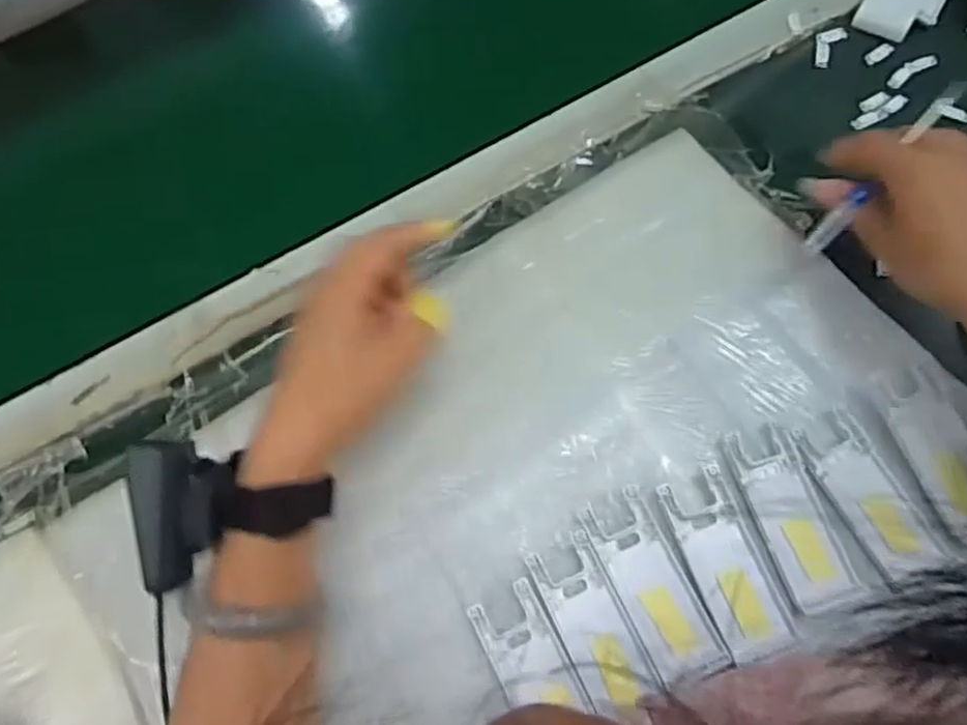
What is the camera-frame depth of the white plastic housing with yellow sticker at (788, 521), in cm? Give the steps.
Edges: (759, 432), (839, 606)
Physical span across the line of sight ≈ 11.1 cm
Apparent span = √((839 − 759)² + (606 − 432)²) = 192 px
Focal length ≈ 750 px
Depth = focal length × physical span / apparent span = 750 × 11.1 / 192 = 43.4 cm
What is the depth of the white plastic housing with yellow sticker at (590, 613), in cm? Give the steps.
Edges: (537, 553), (612, 714)
Physical span across the line of sight ≈ 10.1 cm
Apparent span = √((612 − 537)² + (714 − 553)²) = 178 px
Depth = focal length × physical span / apparent span = 750 × 10.1 / 178 = 42.6 cm
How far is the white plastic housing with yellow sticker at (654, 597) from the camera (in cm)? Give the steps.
Edges: (605, 494), (697, 674)
Physical span across the line of sight ≈ 11.4 cm
Apparent span = √((697 − 605)² + (674 − 494)²) = 202 px
Depth = focal length × physical span / apparent span = 750 × 11.4 / 202 = 42.3 cm
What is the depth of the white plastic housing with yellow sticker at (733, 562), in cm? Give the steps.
Edges: (690, 478), (771, 653)
Physical span across the line of sight ≈ 10.9 cm
Apparent span = √((771 − 690)² + (653 − 478)²) = 193 px
Depth = focal length × physical span / apparent span = 750 × 10.9 / 193 = 42.4 cm
